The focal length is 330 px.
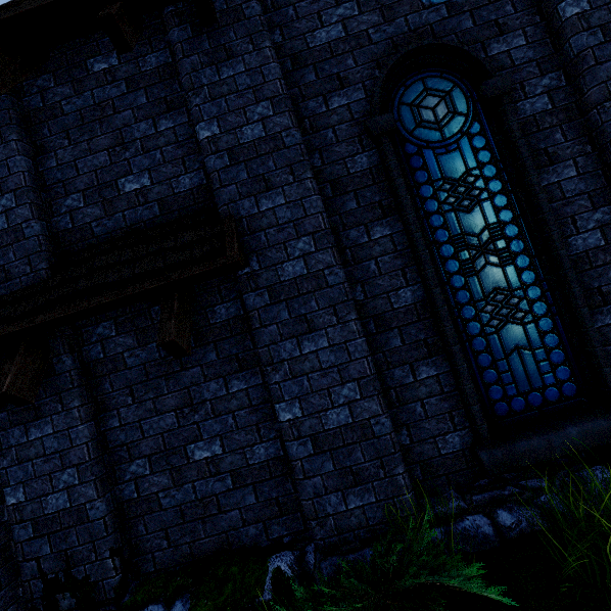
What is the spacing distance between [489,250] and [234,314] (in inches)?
107

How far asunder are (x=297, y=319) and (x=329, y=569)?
2218 mm

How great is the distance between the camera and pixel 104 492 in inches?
130

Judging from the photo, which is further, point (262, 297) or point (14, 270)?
point (14, 270)

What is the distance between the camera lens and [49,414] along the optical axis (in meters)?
3.35

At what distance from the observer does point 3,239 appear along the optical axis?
354cm

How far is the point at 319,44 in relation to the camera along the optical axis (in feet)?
11.9

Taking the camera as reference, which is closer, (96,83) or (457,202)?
(457,202)

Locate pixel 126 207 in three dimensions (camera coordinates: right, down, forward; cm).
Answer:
(-198, -108, 367)

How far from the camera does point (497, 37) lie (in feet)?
11.3

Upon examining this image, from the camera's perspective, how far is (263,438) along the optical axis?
3346 millimetres

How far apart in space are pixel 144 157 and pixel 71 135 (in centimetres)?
93

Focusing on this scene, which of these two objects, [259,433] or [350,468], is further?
[259,433]

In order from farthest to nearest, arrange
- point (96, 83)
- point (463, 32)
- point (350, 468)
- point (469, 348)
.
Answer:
point (96, 83), point (463, 32), point (469, 348), point (350, 468)

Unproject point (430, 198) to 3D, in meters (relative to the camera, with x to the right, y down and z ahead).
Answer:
(1.32, -1.12, 3.41)

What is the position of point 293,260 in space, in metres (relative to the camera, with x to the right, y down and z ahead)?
(-0.11, -0.45, 3.24)

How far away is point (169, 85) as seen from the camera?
374 centimetres

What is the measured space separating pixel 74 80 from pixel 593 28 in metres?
5.53

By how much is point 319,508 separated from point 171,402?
1.82m

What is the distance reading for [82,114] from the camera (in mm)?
3803

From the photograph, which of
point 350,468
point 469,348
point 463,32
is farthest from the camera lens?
point 463,32

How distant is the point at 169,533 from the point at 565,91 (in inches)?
241

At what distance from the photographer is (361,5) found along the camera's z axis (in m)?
3.61
